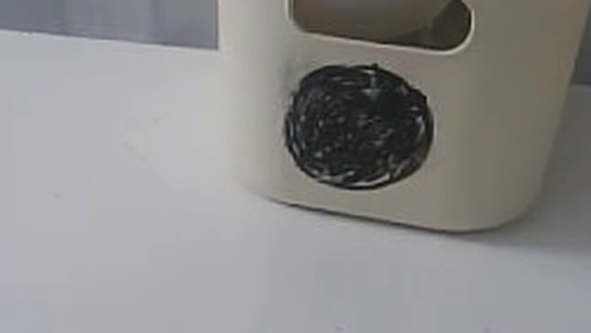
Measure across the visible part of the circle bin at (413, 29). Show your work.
Real size ≈ 15.4 cm
Edges: (219, 6), (582, 34)
Size in pixels = sqrt((582 - 219)^2 + (34 - 6)^2) = 364 px
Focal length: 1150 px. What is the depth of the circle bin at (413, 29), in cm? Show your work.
Distance from the camera = focal length * real size / size in pixels = 1150 * 15.4 / 364 = 48.7 cm
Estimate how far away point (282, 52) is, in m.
0.503
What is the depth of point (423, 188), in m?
0.518
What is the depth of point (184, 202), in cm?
55.9
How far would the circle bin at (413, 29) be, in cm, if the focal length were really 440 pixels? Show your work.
Distance from the camera = focal length * real size / size in pixels = 440 * 15.4 / 364 = 18.6 cm
